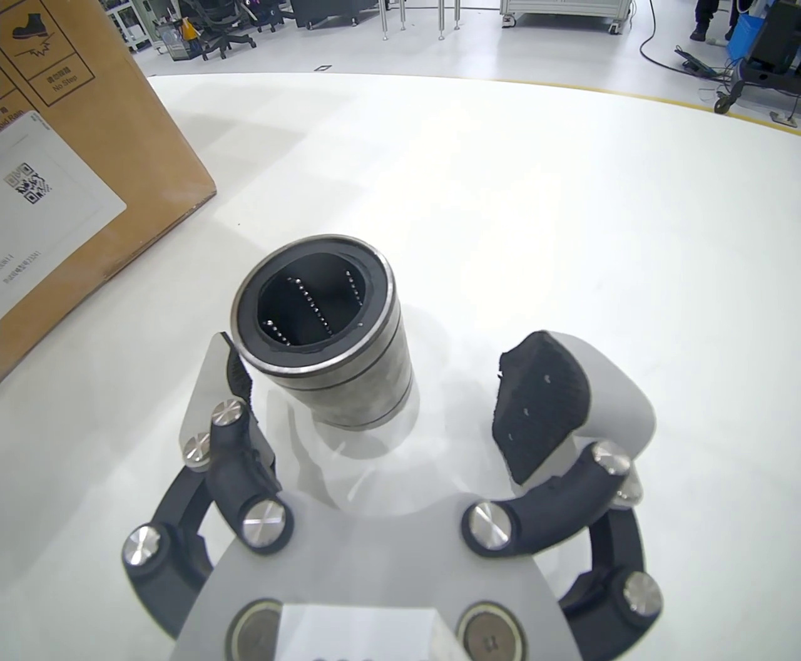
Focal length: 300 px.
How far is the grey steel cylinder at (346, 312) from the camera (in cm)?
9.3
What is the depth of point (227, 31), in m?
3.430
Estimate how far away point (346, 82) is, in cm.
34.5
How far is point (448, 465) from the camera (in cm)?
12.5
